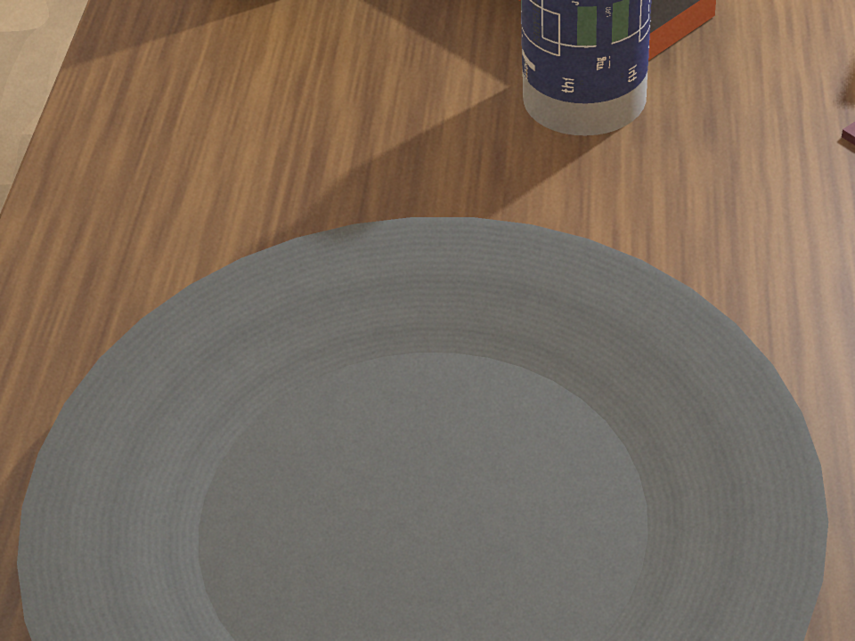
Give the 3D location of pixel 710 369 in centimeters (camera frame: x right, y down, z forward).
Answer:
(8.6, 1.5, 48.7)

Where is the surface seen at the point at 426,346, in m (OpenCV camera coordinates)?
(0.000, 0.008, 0.515)

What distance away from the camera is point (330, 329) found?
51.7cm

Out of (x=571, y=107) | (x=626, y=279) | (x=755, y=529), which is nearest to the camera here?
(x=755, y=529)

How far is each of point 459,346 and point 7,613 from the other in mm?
160

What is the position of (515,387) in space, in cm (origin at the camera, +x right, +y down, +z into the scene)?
(2.7, 2.1, 50.1)

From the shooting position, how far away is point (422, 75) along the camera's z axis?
62.2 centimetres

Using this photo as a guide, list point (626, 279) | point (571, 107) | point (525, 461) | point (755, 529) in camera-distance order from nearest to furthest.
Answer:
point (755, 529) < point (525, 461) < point (626, 279) < point (571, 107)

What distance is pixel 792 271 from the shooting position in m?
0.536

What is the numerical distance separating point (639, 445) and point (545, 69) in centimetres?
16.1

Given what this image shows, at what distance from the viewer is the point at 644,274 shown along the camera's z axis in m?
0.513

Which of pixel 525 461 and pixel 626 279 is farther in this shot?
pixel 626 279

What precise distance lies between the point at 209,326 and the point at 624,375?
0.133 metres

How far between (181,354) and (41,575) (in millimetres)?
90

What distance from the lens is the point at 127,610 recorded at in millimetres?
443

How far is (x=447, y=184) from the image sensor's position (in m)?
0.576

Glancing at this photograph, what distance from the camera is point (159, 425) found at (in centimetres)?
49.0

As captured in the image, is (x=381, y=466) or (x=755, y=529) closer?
(x=755, y=529)

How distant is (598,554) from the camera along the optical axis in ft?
1.495

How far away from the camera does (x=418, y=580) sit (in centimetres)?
45.3

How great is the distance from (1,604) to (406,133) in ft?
0.768

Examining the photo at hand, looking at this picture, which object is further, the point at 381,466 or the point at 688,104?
the point at 688,104

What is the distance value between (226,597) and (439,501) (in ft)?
0.223
